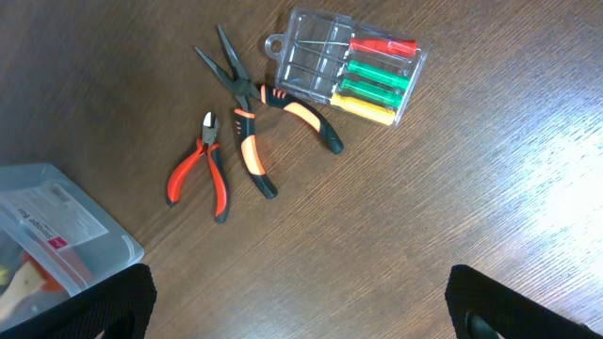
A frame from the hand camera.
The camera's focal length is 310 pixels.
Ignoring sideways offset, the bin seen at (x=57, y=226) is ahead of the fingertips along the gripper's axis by 17.3 centimetres.
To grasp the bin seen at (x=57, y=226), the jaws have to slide left.
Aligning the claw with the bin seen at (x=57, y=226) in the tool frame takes 23.9 centimetres to the left and 10.4 centimetres down.
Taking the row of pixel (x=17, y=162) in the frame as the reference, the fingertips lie below it.
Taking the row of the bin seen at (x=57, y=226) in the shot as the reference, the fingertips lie below it.
